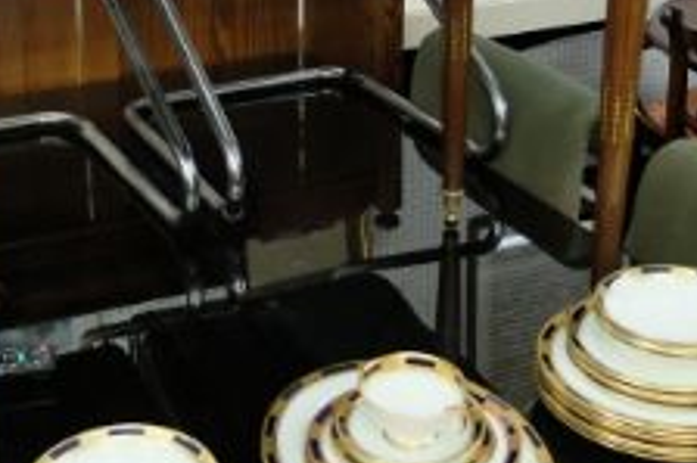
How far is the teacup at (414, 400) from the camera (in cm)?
123.4
